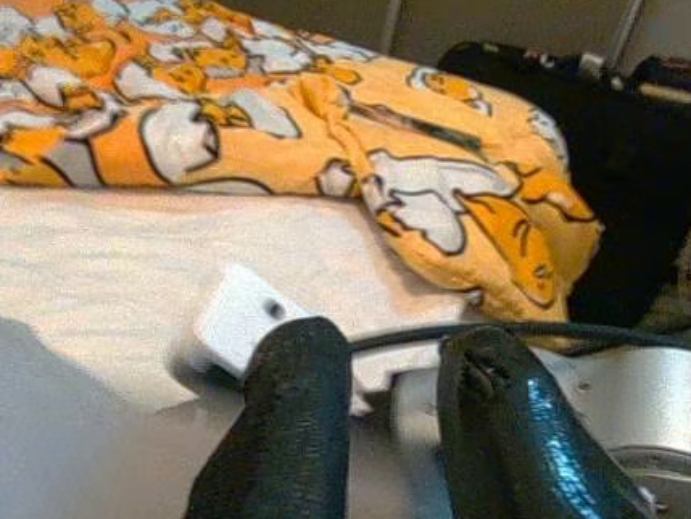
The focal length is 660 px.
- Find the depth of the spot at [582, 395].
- Approximately 0.199 m
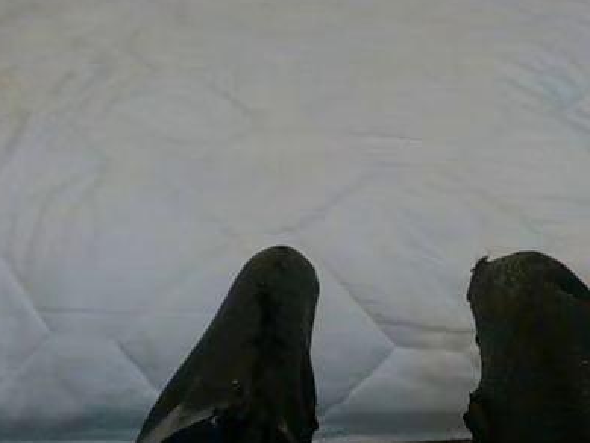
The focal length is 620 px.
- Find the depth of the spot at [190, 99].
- Approximately 0.466 m
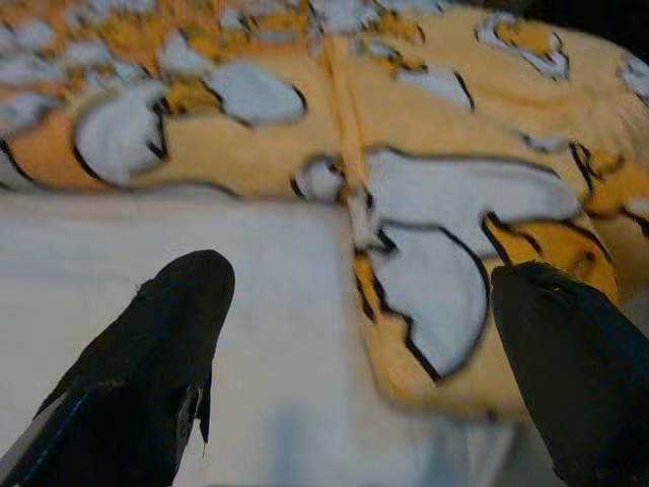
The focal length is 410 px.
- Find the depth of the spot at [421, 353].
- Approximately 0.227 m
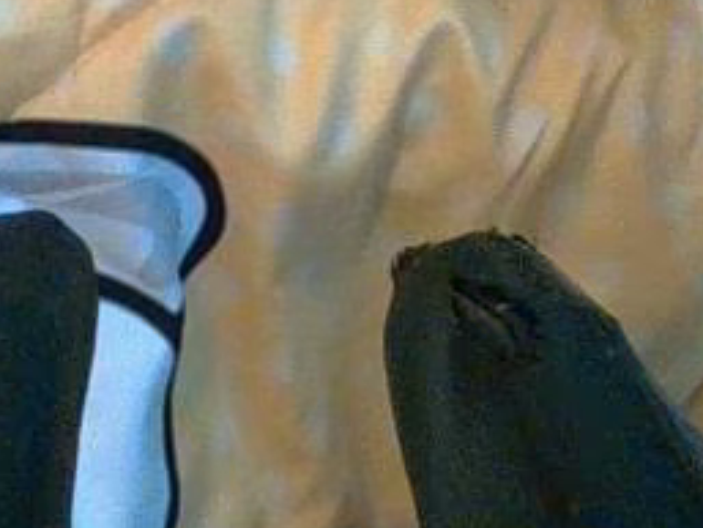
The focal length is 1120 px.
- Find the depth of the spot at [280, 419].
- Approximately 0.312 m
